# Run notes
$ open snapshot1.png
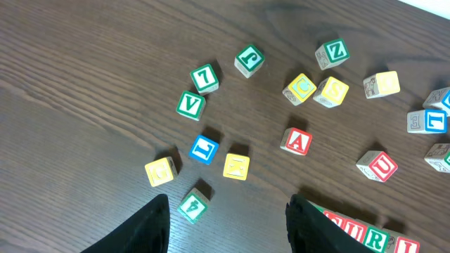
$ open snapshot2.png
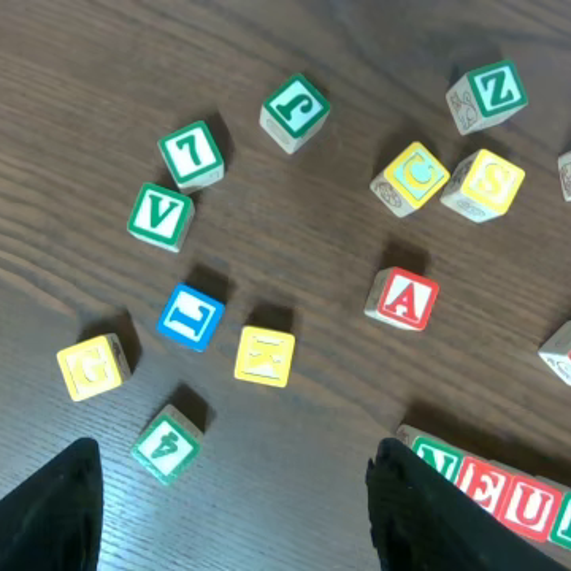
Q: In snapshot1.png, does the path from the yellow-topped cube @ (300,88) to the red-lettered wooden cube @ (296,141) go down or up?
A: down
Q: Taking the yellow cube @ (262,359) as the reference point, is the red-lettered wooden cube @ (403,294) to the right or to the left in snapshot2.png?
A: right
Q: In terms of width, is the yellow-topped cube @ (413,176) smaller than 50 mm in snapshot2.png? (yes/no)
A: Yes.
